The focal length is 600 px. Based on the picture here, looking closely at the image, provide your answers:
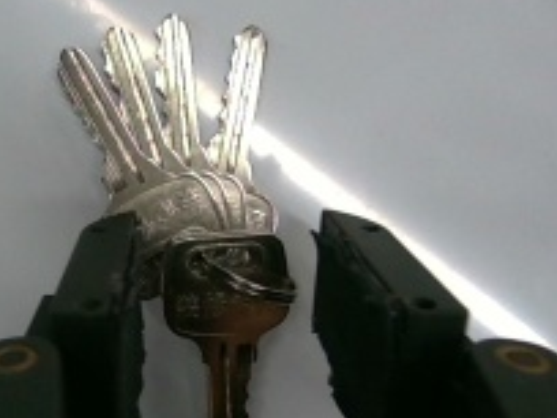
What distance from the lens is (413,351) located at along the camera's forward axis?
2.93 inches

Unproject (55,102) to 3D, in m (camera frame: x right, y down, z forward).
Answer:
(-0.048, -0.023, 0.122)

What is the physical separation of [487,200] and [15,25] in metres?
0.11

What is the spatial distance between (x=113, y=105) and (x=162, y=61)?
0.050 feet

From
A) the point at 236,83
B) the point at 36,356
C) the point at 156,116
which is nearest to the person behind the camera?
the point at 36,356

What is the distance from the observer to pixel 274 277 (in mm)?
99

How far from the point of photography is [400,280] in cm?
8.0

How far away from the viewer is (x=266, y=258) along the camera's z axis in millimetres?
100

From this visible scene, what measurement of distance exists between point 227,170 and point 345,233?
2.6 centimetres

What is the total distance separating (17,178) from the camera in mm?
119

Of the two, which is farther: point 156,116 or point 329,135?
point 329,135

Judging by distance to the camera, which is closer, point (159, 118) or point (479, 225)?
point (159, 118)

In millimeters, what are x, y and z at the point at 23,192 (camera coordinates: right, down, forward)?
(-54, -4, 119)

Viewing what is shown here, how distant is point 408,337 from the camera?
0.07 meters

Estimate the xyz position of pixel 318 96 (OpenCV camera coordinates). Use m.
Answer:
(0.008, -0.024, 0.130)

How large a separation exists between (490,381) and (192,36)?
0.298ft

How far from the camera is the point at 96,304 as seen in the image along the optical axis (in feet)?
0.23

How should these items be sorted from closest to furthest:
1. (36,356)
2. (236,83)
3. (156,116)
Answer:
(36,356)
(156,116)
(236,83)

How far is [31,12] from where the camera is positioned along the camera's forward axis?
0.12 metres

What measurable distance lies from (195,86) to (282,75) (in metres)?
0.02

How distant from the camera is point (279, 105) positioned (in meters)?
0.13

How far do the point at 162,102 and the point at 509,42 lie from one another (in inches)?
2.94
